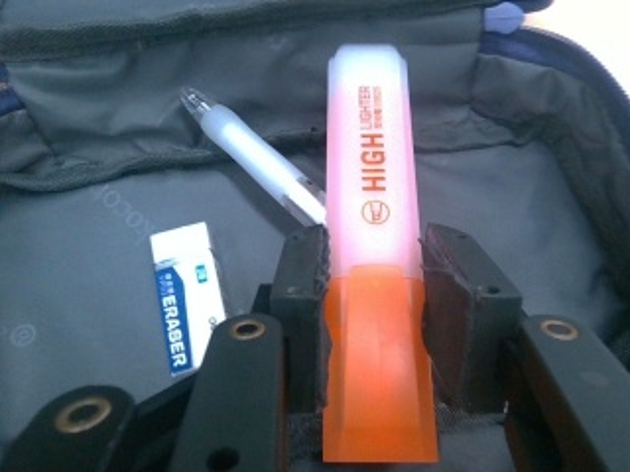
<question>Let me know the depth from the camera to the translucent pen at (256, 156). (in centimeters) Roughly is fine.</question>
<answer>Roughly 13 centimeters from the viewpoint.</answer>
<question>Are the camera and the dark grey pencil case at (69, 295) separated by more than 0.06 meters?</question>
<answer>yes</answer>
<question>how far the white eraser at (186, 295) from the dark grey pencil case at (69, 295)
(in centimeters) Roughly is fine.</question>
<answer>They're about 4 centimeters apart.</answer>
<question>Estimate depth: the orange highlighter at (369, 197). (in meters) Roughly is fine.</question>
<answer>It's about 0.09 meters away.</answer>
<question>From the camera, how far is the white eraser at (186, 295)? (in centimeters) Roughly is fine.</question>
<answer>The camera is 12 centimeters from the white eraser at (186, 295).</answer>
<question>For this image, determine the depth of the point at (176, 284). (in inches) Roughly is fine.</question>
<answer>About 5 inches from the camera.</answer>
